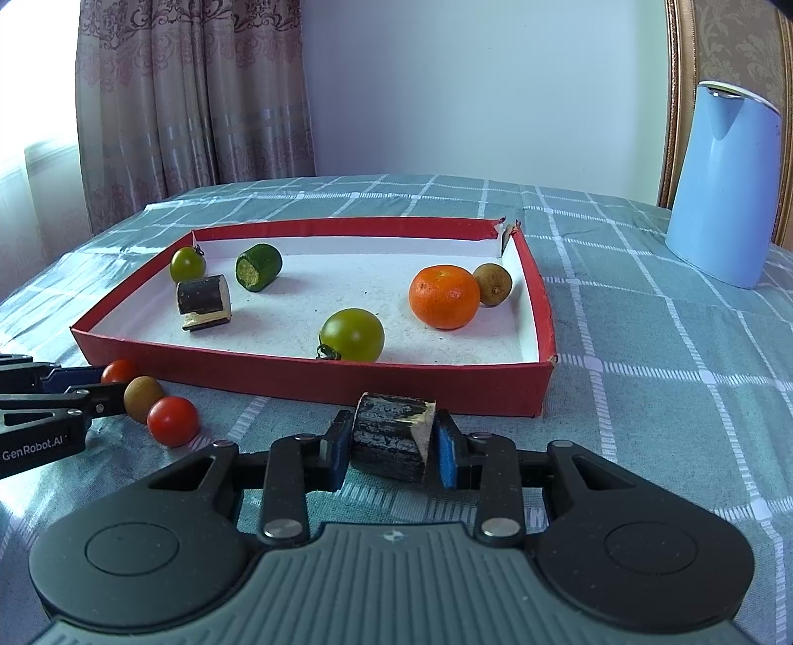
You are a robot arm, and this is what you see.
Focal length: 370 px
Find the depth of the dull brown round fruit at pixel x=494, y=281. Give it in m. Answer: Looks like 0.241 m.
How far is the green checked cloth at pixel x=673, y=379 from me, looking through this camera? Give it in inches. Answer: Depth: 7.2 in.
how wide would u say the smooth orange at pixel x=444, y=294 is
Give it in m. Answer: About 0.044 m.
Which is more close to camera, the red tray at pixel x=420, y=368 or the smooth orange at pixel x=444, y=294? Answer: The red tray is closer.
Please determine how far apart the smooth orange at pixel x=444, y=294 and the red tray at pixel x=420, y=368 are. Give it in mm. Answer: Looks like 77 mm.
